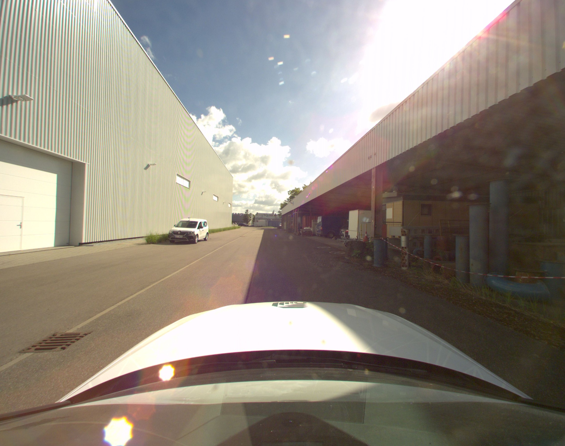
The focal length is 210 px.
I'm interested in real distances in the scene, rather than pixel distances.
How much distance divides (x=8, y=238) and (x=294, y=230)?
29.3 m

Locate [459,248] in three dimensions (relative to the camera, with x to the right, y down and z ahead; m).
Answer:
(4.39, 0.67, 5.37)

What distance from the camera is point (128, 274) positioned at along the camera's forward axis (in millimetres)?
6355

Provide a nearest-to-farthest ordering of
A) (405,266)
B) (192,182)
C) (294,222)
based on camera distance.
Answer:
(405,266) → (192,182) → (294,222)

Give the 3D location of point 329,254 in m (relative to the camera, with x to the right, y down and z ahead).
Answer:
(2.10, 1.56, 10.39)

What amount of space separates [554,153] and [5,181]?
77.4 ft

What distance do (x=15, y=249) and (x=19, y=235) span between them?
59 cm

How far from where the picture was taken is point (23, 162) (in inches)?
356

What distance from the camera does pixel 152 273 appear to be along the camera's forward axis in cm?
656

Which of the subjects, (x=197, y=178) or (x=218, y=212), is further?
(x=218, y=212)

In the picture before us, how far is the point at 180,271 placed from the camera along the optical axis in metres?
7.01

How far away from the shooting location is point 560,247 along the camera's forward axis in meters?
4.78

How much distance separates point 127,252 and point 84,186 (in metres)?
4.92

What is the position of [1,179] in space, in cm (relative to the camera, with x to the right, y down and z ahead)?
(-1118, -162, 828)

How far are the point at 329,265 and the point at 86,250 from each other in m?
11.4

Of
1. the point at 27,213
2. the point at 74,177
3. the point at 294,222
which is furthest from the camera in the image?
the point at 294,222

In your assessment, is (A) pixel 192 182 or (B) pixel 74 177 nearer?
(B) pixel 74 177

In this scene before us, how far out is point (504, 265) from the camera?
539cm

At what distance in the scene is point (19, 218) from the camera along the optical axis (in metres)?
8.94

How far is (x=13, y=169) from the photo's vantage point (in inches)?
341

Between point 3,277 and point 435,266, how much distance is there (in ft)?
37.7

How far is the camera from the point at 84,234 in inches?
448
